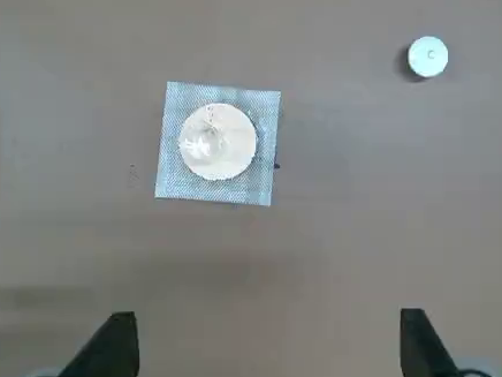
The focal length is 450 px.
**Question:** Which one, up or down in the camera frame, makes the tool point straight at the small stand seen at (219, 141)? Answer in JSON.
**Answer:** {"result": "up"}

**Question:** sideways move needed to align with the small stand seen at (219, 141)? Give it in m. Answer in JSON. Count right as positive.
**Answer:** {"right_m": -0.077}

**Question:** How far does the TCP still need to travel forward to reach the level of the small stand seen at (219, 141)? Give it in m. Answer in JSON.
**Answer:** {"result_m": 0.330}

